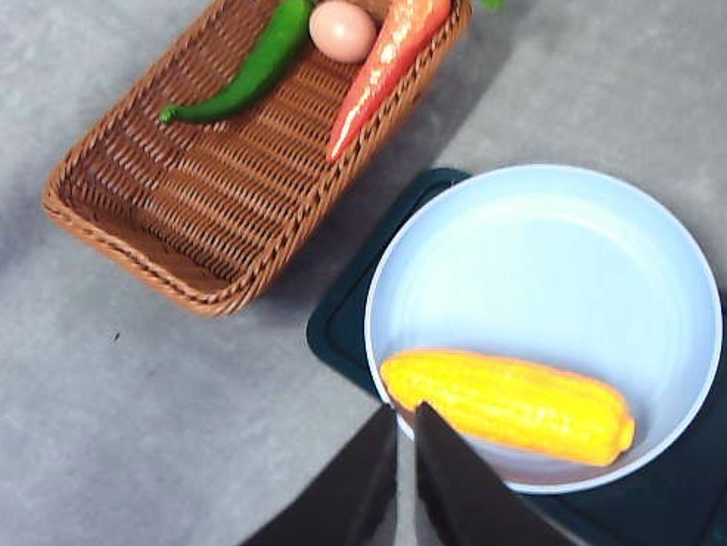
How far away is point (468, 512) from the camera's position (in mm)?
81

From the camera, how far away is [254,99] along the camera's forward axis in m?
0.522

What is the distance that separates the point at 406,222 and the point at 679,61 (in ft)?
0.751

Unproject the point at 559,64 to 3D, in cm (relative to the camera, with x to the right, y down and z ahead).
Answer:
(14.7, -15.7, 49.1)

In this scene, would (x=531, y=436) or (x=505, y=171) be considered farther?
(x=505, y=171)

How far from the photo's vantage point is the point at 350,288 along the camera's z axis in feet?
1.457

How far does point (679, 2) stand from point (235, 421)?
0.441 meters

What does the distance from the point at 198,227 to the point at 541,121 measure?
10.23 inches

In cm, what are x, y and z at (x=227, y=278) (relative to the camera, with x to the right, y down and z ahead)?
(-9.3, 0.3, 46.3)

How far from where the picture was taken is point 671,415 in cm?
34.4

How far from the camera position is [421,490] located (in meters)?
0.103

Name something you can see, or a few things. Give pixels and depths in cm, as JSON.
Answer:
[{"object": "brown wicker basket", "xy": [142, 205], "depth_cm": 51.6}, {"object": "carrot", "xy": [388, 58], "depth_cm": 44.6}, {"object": "orange-yellow corn", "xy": [509, 405], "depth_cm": 34.0}, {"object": "green chili pepper", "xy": [251, 58], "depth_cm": 52.3}, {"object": "light-blue plate", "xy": [553, 266], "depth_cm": 41.2}, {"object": "small pale-orange egg", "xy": [344, 31], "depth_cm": 49.7}]

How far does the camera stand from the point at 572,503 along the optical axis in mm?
350

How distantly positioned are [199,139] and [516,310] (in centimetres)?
28.6

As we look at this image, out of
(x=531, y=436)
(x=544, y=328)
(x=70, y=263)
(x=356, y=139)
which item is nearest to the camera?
(x=531, y=436)

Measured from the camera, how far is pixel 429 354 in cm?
37.3

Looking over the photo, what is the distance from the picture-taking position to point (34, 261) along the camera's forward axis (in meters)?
0.531

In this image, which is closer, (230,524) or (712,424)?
(712,424)
